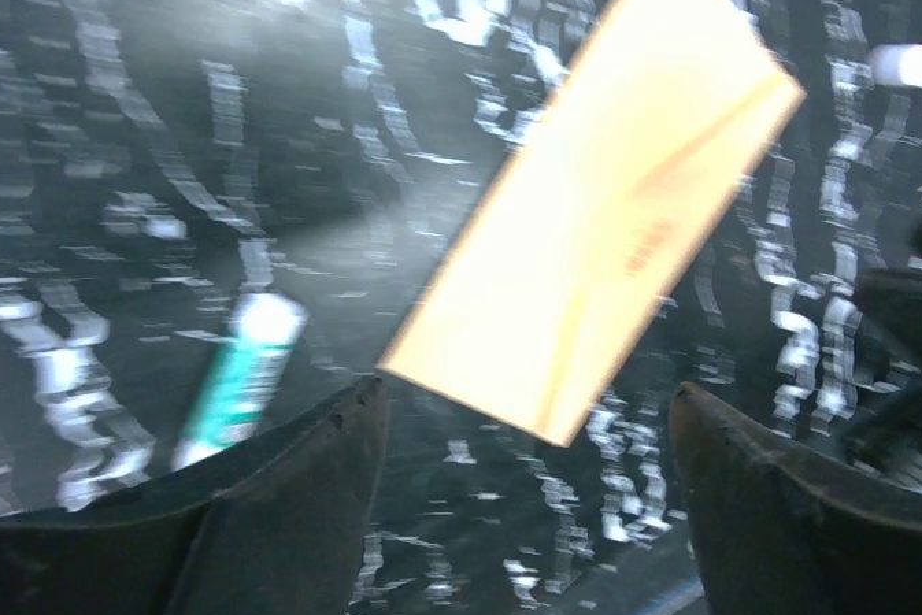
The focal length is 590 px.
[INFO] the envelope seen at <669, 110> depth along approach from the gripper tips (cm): 16.6
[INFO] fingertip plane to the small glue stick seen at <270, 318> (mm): 66
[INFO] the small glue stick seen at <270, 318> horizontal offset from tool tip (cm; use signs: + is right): -10.1
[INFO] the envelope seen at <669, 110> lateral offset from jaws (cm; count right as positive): 6.3
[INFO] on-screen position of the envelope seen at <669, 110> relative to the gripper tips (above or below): above
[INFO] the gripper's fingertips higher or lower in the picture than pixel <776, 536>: higher
